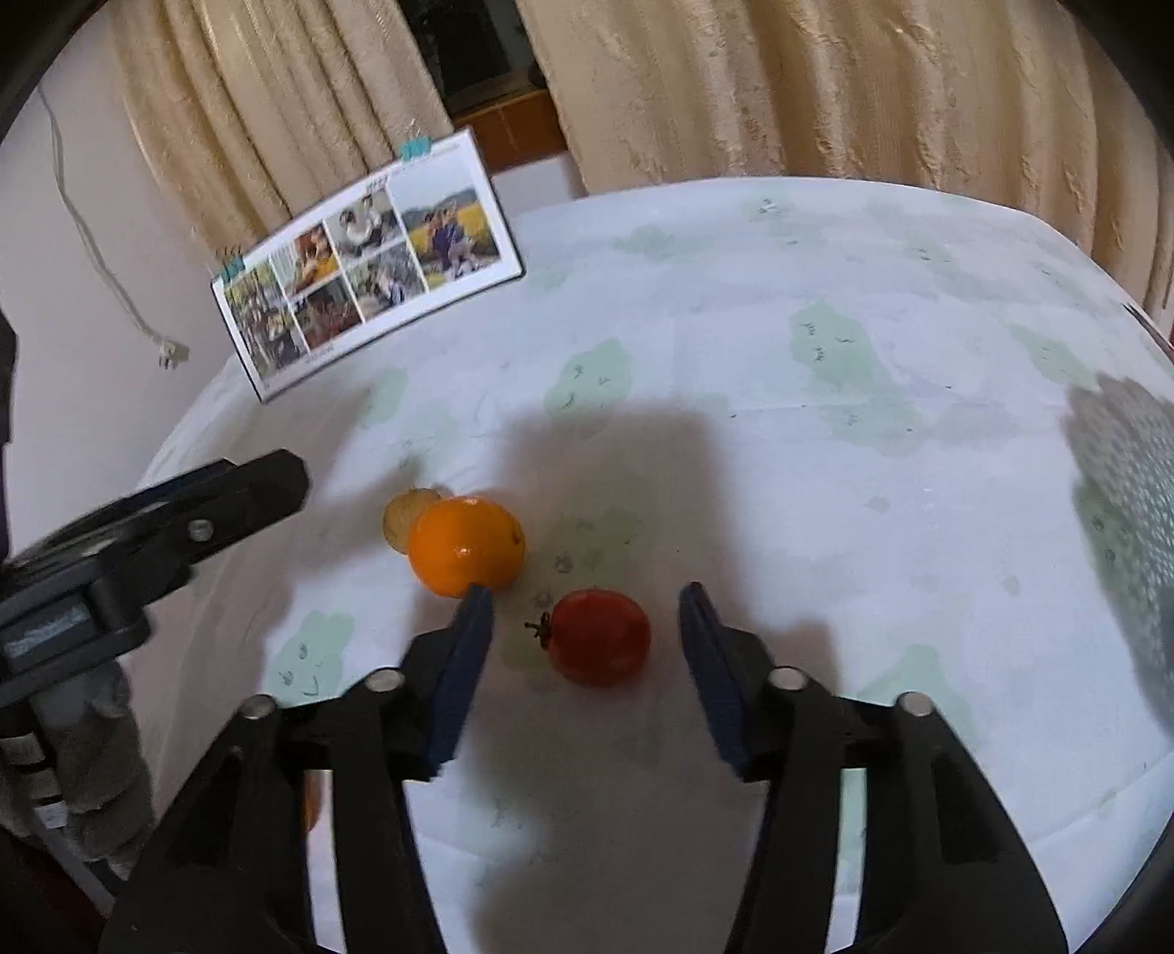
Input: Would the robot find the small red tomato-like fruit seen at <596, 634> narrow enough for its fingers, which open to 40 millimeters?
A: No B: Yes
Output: B: Yes
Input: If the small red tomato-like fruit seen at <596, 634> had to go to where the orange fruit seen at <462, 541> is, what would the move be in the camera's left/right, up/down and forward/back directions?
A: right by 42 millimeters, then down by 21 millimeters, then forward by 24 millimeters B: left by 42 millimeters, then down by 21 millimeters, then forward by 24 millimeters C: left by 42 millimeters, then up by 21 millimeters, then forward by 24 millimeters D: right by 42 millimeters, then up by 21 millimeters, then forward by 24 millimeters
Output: C: left by 42 millimeters, then up by 21 millimeters, then forward by 24 millimeters
